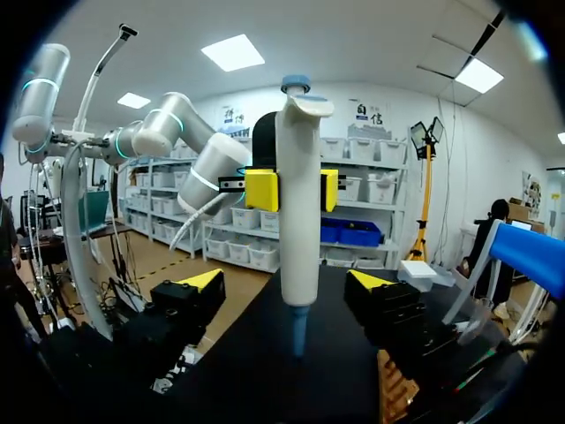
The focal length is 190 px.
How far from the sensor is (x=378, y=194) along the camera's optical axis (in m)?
1.66

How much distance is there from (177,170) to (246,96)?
1.73 metres

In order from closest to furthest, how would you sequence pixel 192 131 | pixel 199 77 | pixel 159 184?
pixel 192 131 → pixel 199 77 → pixel 159 184

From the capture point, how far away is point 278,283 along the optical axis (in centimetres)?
53.9

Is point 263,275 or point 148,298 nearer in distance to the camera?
point 148,298

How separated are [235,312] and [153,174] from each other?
8.667 ft

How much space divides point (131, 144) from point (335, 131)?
89.80 inches

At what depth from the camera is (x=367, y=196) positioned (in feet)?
5.76

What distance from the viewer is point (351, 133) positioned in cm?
216.3

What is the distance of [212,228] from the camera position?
2466 millimetres

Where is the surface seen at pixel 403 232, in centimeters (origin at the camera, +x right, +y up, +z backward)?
(121.6, -27.2, -164.3)

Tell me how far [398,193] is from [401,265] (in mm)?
1679

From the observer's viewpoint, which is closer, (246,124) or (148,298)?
(148,298)

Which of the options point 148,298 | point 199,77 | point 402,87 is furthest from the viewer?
point 199,77

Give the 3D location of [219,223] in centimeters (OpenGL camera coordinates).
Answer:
(-82.1, -20.3, -218.0)

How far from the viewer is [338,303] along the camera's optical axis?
1.423 feet

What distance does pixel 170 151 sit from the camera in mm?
422

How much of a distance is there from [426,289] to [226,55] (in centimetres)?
263.9

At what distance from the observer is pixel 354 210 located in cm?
225.9

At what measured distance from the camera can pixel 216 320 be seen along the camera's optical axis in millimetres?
1213

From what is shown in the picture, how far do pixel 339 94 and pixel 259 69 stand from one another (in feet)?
3.79

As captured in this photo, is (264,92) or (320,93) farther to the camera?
(264,92)

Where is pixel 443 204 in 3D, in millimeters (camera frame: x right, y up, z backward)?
(2099, 26, -1833)
